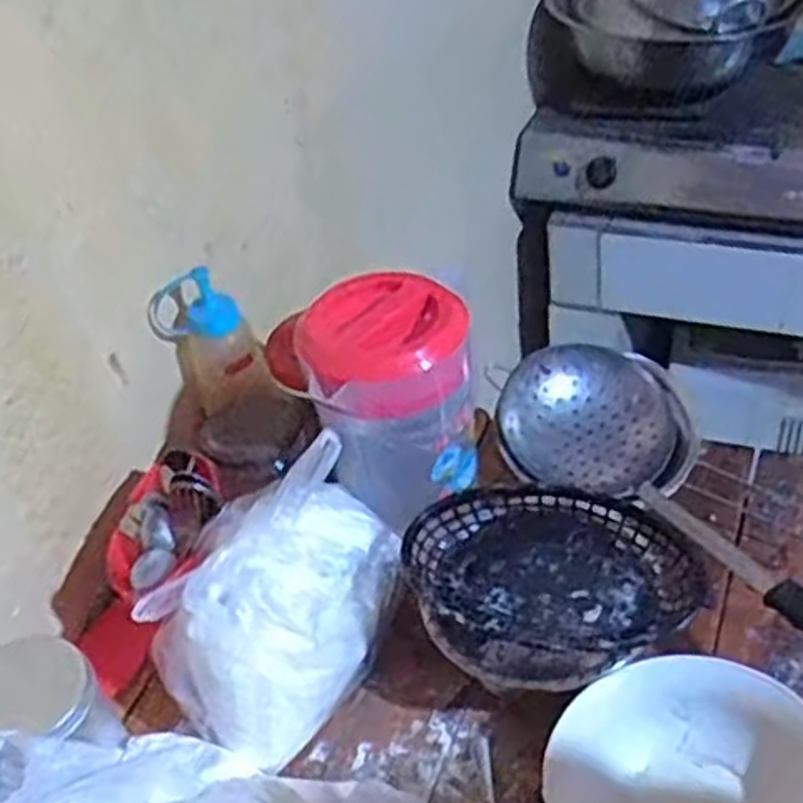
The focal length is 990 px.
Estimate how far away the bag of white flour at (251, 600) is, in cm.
73.7
